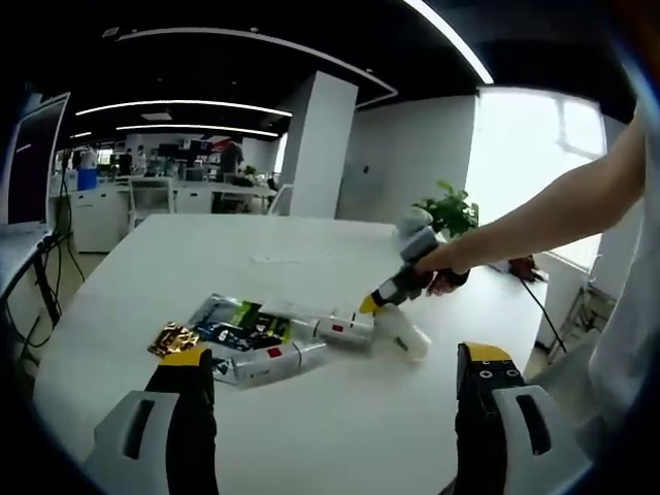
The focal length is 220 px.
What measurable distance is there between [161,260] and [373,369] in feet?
1.741

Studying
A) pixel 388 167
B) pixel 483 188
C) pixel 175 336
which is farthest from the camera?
pixel 388 167

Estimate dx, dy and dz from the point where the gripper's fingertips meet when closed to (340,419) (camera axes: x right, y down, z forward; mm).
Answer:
(9, 136, 59)

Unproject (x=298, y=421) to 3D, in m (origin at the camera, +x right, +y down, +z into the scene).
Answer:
(-0.038, 0.182, 0.173)

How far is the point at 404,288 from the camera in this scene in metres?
0.319

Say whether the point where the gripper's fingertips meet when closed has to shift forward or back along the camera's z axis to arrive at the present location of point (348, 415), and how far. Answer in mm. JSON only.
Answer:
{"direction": "forward", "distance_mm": 66}

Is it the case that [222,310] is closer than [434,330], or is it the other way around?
[222,310]

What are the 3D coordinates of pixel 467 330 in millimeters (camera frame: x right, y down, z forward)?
(284, 178, 381)

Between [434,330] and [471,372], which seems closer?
[471,372]

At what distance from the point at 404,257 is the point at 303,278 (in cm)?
25.9

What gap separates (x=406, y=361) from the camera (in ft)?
0.947

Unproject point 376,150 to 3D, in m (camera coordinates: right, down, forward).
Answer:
(0.686, -1.598, 3.300)

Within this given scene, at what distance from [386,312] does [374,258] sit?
407 mm

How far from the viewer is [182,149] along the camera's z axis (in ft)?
12.506

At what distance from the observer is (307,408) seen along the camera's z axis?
19.1cm

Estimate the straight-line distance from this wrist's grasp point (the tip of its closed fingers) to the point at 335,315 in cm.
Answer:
22.1

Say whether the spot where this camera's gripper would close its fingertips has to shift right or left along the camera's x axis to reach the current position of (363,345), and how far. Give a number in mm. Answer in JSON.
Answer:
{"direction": "right", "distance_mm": 47}

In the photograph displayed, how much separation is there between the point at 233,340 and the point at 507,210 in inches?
101.13

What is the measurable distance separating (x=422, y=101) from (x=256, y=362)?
352.1 centimetres

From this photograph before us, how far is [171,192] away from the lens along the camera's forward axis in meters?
1.383

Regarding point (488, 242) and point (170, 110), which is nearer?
point (488, 242)

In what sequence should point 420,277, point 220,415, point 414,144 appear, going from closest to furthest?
point 220,415 → point 420,277 → point 414,144

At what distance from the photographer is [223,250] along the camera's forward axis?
56.8 centimetres

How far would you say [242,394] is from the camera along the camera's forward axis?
7.43 inches

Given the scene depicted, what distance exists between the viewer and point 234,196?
3.581 metres

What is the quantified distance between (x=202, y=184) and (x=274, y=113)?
3.266 m

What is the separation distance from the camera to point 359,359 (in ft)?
0.931
